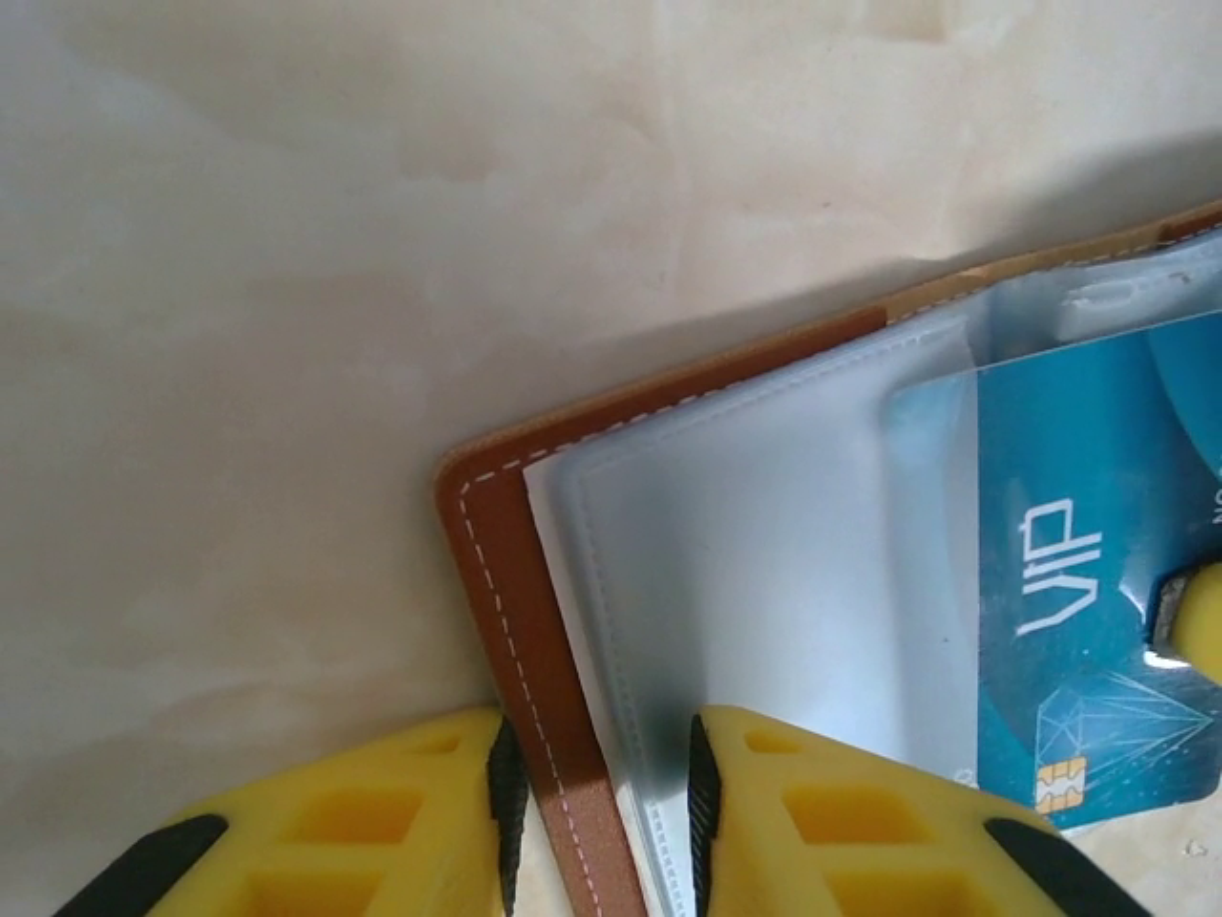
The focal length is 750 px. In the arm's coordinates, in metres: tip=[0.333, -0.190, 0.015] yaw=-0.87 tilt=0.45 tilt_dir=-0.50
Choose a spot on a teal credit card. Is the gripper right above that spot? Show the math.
Teal credit card: at (1079, 574)
Going straight down, the gripper lands at: (604, 739)
Offset right in the picture: about 0.068 m
Offset up in the picture: about 0.015 m
Picture right, in the arm's axes = (cos(yaw), sin(yaw)) = (cos(-0.87), sin(-0.87)) = (0.645, -0.764)
Picture up, in the arm's axes = (-sin(yaw), cos(yaw)) = (0.764, 0.645)
Move = offset right * picture right + offset up * picture up = 0.068 * (0.645, -0.764) + 0.015 * (0.764, 0.645) = (0.055, -0.042) m
Goal = tip + move = (0.333, -0.190) + (0.055, -0.042) = (0.388, -0.232) m
Distance to move = sqrt(0.055^2 + (-0.042)^2) = 0.069 m
Lined up (within 0.02 m)? 0.069 >= 0.02, so no
